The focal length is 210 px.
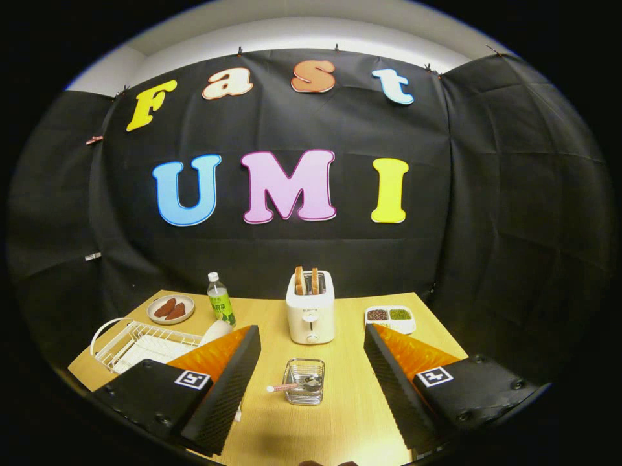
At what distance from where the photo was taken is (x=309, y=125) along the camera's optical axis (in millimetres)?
721

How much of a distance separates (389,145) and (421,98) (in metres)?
0.418

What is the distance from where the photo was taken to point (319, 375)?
0.333 m

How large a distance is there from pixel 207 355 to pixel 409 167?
0.927 m

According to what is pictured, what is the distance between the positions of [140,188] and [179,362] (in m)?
0.967

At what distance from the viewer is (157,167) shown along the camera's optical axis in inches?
26.95

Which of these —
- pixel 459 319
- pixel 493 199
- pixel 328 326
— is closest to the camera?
pixel 328 326

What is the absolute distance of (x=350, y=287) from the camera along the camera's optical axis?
0.857 meters

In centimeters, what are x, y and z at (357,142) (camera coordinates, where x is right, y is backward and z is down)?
(17.9, -74.8, -41.1)

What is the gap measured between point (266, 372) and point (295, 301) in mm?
221

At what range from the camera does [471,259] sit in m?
0.735

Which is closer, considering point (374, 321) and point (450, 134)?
point (374, 321)

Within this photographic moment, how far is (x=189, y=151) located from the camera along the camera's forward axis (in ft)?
2.269

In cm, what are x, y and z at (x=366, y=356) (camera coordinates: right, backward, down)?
(13.8, -43.4, 35.6)

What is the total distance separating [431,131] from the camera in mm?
759

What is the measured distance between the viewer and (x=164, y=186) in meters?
0.704

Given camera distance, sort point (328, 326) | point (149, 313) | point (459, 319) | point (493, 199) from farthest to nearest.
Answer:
point (459, 319) → point (493, 199) → point (149, 313) → point (328, 326)

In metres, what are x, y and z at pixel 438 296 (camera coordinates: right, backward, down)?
(0.651, -0.893, 0.362)

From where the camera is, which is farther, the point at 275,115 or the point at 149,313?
the point at 275,115

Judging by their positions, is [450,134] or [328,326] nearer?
[328,326]

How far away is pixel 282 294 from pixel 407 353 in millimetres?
795

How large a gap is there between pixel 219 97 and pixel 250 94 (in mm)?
137

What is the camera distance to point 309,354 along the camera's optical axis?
459 millimetres
